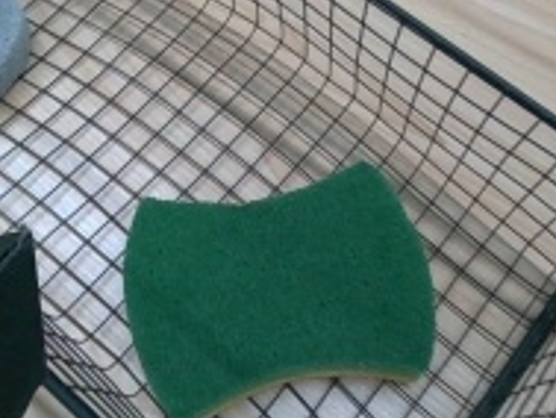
So how far away from us is the spot at x=142, y=351 in this picture, in inches?
7.8 inches

i need the depth for the spot at x=419, y=30
I need it in inches.
7.6 inches

I'd like to know the distance between the spot at x=419, y=30 and the spot at x=404, y=372. I need it in inches.
4.1 inches

i need the depth for the spot at x=378, y=189
I need it in inches.
8.8 inches

Say whether the spot at x=263, y=322 is located less than 16 inches from the camera that shot this.
yes

Say the depth of the spot at x=404, y=372. I need it in inches.
8.0 inches

Does the spot at x=151, y=257 fall at a range of less than 4.1 inches from the camera?
no

